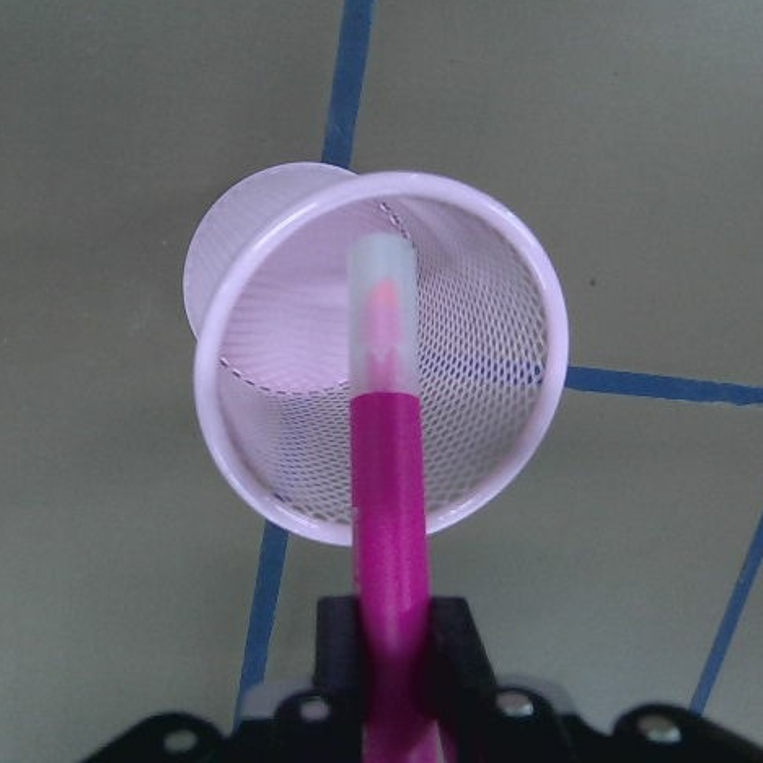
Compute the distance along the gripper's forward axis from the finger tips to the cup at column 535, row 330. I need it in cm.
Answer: Looks like 3.2 cm.
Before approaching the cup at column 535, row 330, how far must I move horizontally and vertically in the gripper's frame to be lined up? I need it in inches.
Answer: Move the gripper 1.5 in right and 2.6 in up.
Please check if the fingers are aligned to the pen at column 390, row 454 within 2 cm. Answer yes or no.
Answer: No
